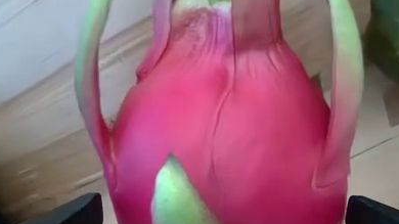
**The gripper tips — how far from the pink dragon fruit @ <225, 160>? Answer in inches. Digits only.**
1.0

